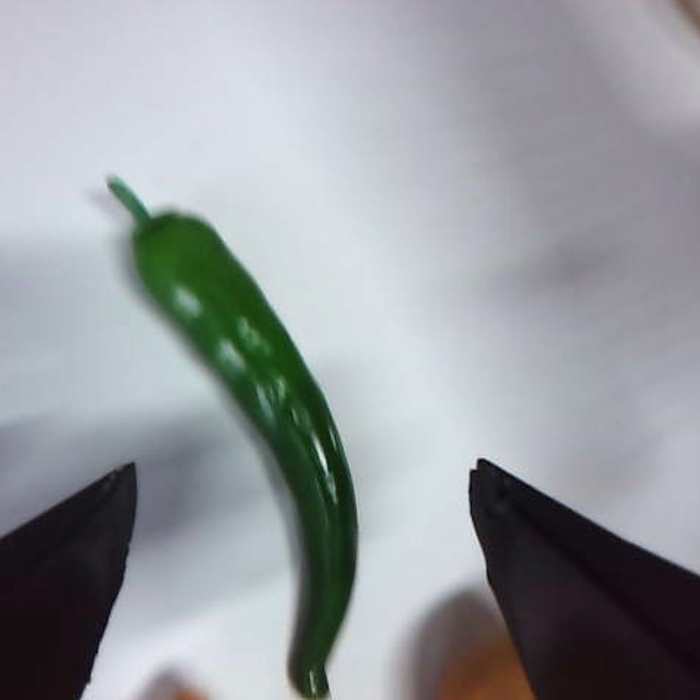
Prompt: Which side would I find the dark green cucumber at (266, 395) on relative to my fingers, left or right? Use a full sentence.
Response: To center on the dark green cucumber at (266, 395), the arm must translate left.

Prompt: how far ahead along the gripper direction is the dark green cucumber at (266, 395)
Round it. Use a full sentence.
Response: For the fingertips to be even with the dark green cucumber at (266, 395), the arm must advance 8cm.

